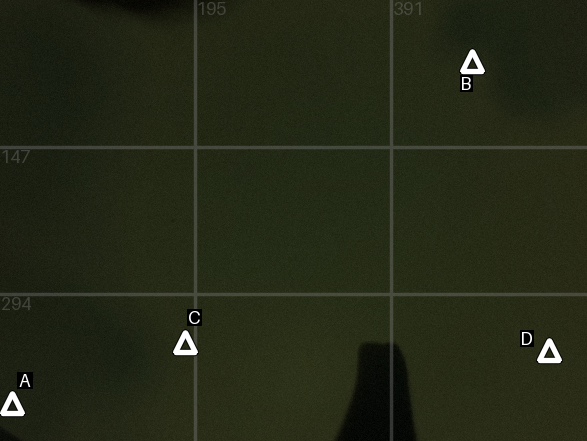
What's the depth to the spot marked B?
About 11.2 inches
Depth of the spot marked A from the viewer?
About 13.2 inches
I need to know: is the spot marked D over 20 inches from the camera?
No
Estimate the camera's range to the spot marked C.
About 12.4 inches
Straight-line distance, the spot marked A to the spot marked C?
About 4.4 inches
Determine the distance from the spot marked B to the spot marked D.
About 5.9 inches
